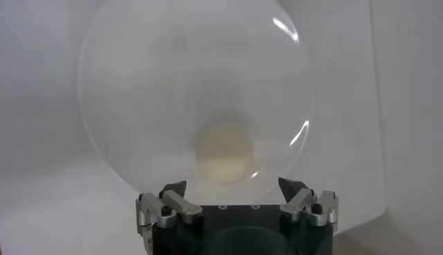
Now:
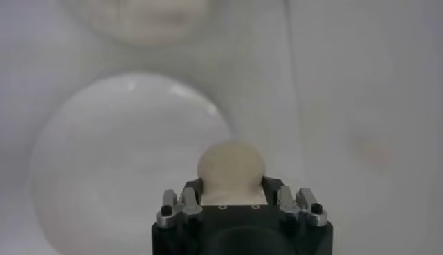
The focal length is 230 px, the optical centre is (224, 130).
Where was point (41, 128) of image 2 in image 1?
[92, 36]
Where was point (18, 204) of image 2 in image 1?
[73, 125]
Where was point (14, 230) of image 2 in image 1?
[73, 155]
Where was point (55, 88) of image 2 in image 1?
out of view
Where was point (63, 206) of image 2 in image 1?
[123, 131]
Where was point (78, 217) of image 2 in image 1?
[140, 146]
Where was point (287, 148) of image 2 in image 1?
[360, 83]
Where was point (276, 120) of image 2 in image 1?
[349, 50]
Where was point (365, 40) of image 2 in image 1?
out of view
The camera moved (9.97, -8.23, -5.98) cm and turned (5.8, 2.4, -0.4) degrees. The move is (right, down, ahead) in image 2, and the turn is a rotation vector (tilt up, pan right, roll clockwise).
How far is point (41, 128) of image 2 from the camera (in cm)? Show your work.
Match in image 1: (92, 36)
Lens distortion: small
Corrected for the turn = (92, 36) rotated by (-5.8, -2.4, 0.4) degrees = (84, 59)
Shift in y = 59 - 128 = -69 px
Pixels from centre = 59 - 130 = -71 px
Depth = (focal length * move down - pixels from centre * move ahead) / shift = (230 * (-8.23) - (-71) * (-5.98)) / (-69) = (-1892.9 - 424.58) / (-69) = -2317.48 / (-69) = 33.6 cm
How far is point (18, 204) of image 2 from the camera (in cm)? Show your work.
Match in image 1: (73, 125)
Lens distortion: small
Corrected for the turn = (73, 125) rotated by (-5.8, -2.4, 0.4) degrees = (58, 147)
Shift in y = 147 - 204 = -57 px
Pixels from centre = 147 - 130 = 17 px
Depth = (focal length * move down - pixels from centre * move ahead) / shift = (230 * (-8.23) - 17 * (-5.98)) / (-57) = (-1892.9 - (-101.66)) / (-57) = -1791.24 / (-57) = 31.4 cm
